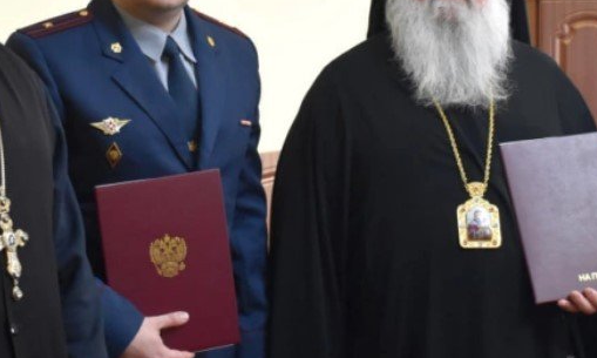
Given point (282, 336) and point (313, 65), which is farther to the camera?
point (313, 65)

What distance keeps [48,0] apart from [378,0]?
1.61m

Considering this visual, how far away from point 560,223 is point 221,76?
80 cm

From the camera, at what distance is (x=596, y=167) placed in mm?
2440

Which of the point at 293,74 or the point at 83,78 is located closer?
the point at 83,78

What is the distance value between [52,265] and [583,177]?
43.2 inches

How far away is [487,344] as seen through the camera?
2493 mm

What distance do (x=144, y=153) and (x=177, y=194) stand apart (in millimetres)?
151

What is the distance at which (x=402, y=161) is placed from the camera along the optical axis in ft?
8.33

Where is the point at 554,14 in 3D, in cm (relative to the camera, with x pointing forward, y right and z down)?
(458, 102, -65)

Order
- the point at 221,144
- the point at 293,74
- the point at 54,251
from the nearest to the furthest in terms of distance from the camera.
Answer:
the point at 54,251 < the point at 221,144 < the point at 293,74

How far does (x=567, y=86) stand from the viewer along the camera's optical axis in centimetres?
272

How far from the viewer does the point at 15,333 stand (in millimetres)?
1993

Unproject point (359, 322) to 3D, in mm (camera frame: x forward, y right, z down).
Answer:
(2588, 135, 315)

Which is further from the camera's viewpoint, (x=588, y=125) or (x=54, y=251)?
(x=588, y=125)

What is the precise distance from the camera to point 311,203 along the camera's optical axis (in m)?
2.56

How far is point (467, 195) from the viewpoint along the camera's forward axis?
252cm

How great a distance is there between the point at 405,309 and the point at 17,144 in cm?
92

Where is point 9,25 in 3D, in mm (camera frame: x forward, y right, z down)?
(3963, -977, -522)

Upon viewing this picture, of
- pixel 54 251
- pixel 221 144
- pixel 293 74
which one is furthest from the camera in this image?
pixel 293 74

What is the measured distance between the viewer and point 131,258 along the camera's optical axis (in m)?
2.35

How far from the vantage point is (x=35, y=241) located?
6.78 feet

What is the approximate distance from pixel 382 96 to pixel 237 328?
613 millimetres
